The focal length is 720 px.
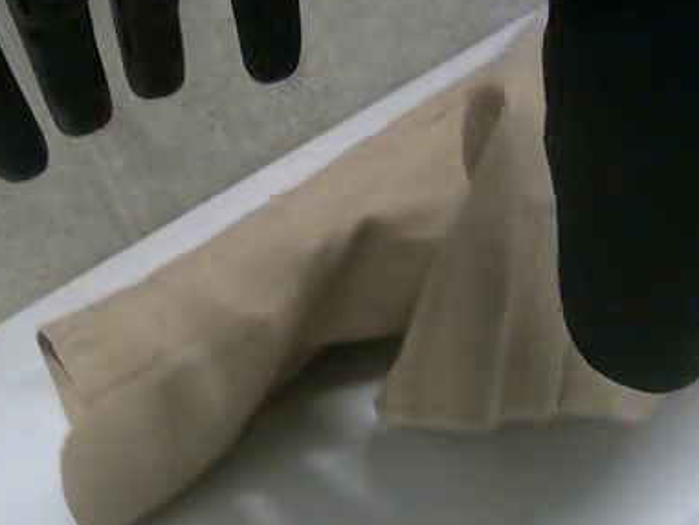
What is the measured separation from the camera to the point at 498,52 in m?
0.754

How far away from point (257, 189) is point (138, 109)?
0.412 ft

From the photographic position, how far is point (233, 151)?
0.670m

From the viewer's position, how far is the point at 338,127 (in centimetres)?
71.7

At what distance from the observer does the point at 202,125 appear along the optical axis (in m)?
0.651

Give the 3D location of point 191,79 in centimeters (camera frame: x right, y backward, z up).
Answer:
(-14.2, -64.1, 16.4)

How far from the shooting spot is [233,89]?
0.663 m

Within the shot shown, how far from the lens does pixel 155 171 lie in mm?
632

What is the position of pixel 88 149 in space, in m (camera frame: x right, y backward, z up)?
(-0.222, -0.599, 0.097)

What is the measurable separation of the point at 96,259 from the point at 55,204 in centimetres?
5.8

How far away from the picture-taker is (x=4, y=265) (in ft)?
1.874

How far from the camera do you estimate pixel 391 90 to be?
752mm

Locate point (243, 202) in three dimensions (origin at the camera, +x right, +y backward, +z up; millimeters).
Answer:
(-92, -619, 51)

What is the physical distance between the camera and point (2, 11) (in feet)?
1.799

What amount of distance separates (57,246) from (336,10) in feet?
1.149
